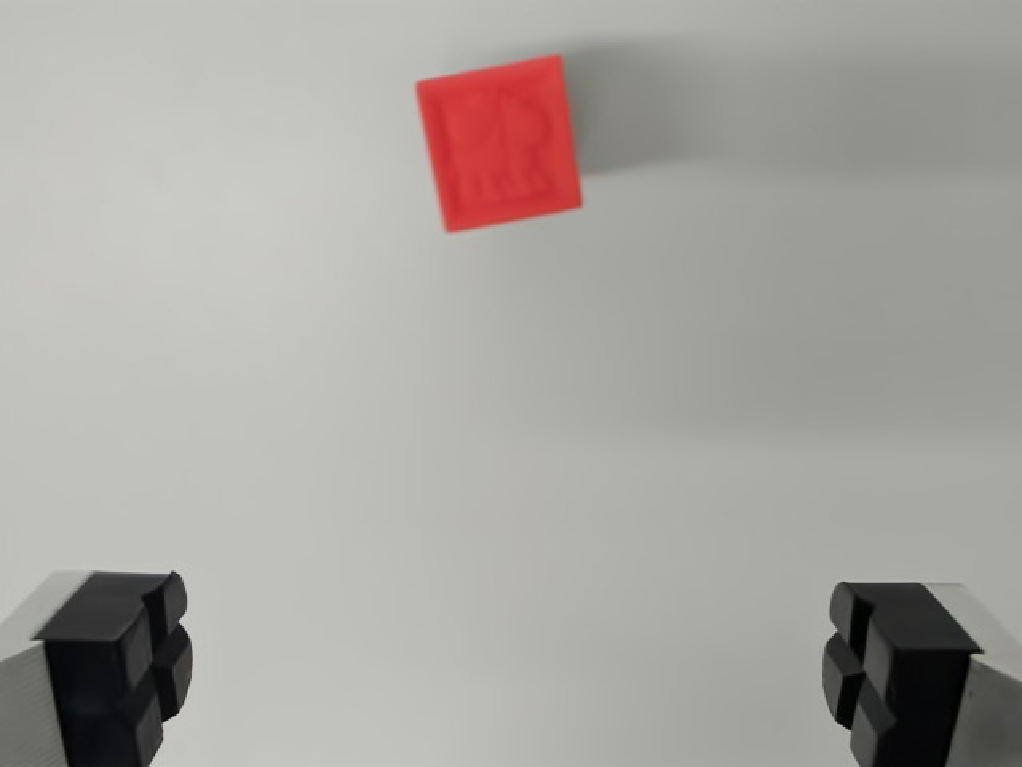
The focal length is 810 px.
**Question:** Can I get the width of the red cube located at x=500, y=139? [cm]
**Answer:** 5.3 centimetres.

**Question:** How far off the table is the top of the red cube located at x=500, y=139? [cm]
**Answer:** 10.5 centimetres.

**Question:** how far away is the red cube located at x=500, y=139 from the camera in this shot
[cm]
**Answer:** 30.1 centimetres.

